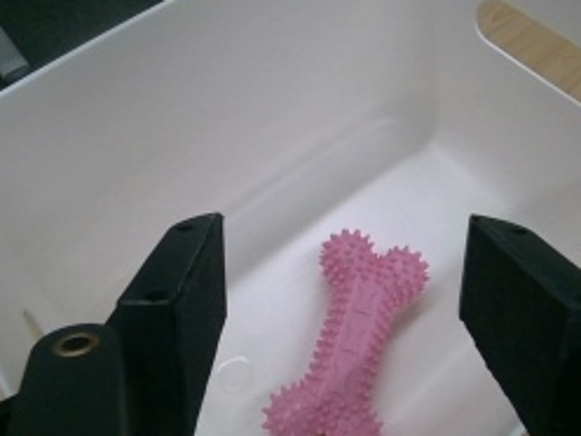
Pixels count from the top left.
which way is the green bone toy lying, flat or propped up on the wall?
it's pink, not green, and lying flat
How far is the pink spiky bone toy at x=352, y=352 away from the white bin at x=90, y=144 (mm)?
149
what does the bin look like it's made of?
smooth plastic
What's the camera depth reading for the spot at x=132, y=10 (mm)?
1404
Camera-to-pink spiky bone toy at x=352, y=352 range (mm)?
240
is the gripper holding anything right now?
No, the jaws are open with nothing clamped between them.
